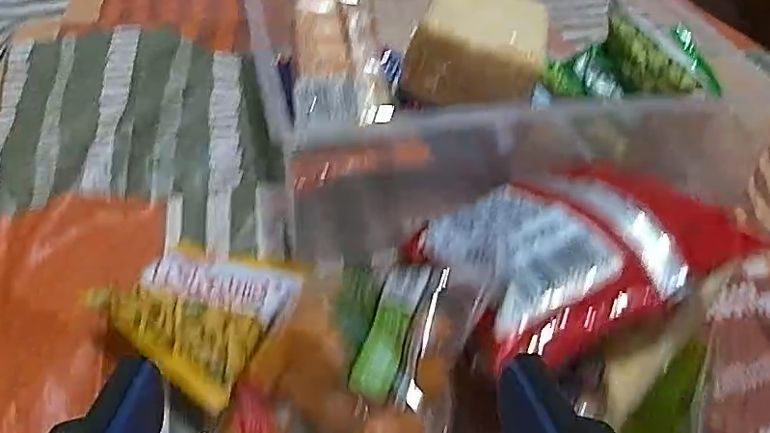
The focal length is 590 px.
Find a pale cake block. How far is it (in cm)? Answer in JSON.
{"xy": [479, 41], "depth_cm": 22.9}
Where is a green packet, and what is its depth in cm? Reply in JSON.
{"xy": [650, 59], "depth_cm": 23.3}
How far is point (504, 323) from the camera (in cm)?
14.4
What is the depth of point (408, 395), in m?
0.15
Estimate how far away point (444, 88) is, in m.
0.24
